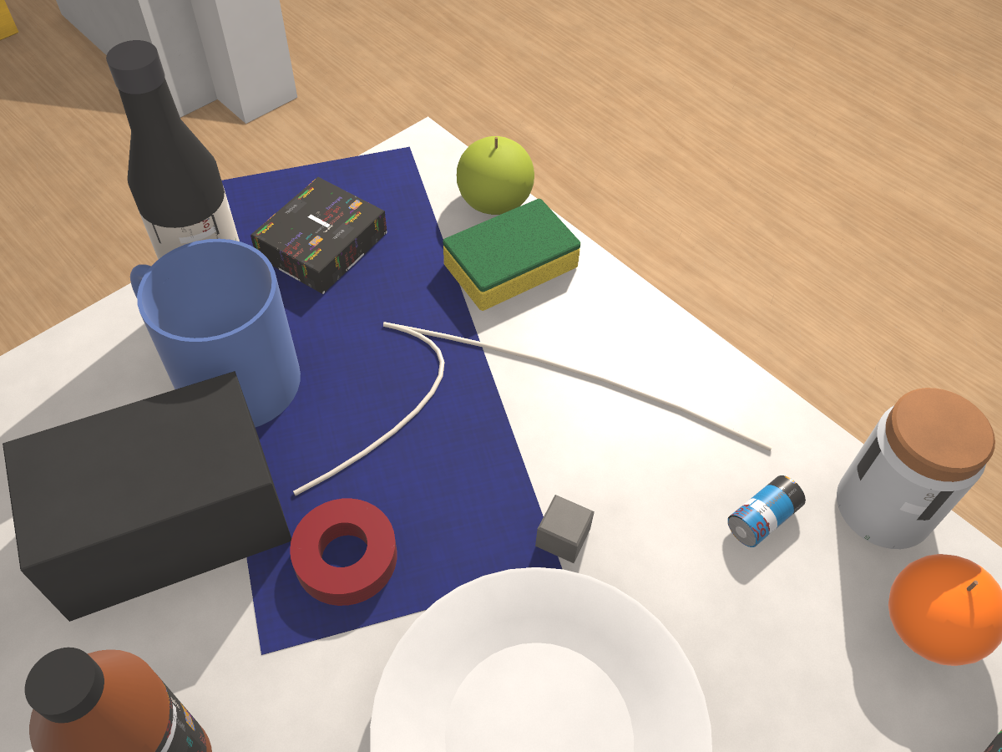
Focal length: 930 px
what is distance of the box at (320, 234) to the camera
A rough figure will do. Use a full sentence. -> The distance from the camera to the box at (320, 234) is 757 mm.
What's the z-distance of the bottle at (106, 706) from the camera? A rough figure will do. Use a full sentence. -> The z-distance from the camera to the bottle at (106, 706) is 428 mm.
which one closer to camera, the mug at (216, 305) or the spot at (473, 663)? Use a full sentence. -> Measured from the camera, the closer of the mug at (216, 305) and the spot at (473, 663) is the spot at (473, 663).
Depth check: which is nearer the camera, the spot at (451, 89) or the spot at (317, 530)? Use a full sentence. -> Of the two, the spot at (451, 89) and the spot at (317, 530), the one nearest the camera is the spot at (317, 530).
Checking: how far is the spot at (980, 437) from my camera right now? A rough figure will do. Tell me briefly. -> The depth of the spot at (980, 437) is 562 mm.
